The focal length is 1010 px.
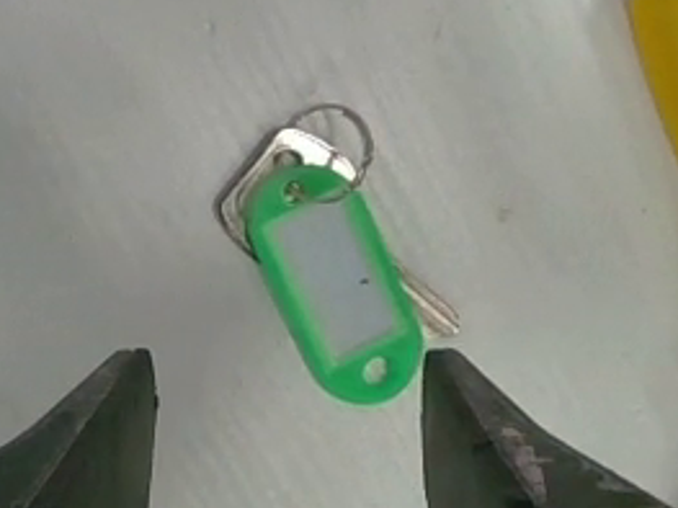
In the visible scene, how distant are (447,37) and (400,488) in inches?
3.44

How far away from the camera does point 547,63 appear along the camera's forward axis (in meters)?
0.196

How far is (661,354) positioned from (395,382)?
0.060 metres

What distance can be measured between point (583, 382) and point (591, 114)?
0.054m

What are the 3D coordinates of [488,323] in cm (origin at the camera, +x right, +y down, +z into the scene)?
(2.9, 1.4, 20.0)

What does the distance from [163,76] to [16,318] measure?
4.9 cm

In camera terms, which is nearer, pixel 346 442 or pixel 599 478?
pixel 599 478

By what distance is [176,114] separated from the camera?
175mm

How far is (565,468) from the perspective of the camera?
0.099 metres

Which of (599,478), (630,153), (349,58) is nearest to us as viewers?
(599,478)

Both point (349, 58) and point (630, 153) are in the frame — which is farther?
point (630, 153)

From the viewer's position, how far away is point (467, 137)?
193 mm

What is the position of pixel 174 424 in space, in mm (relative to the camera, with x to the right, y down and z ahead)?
(-30, 31, 183)

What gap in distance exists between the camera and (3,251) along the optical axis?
0.557 ft

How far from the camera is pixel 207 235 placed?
0.591 ft

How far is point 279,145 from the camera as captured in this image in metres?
0.181

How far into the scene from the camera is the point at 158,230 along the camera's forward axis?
0.581 ft

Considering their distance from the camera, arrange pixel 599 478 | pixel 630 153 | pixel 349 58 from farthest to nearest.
1. pixel 630 153
2. pixel 349 58
3. pixel 599 478

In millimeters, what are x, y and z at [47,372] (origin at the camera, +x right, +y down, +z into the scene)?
(-51, 21, 175)

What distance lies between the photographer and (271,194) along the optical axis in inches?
7.07

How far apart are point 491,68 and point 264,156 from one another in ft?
0.155

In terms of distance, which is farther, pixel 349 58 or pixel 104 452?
pixel 349 58
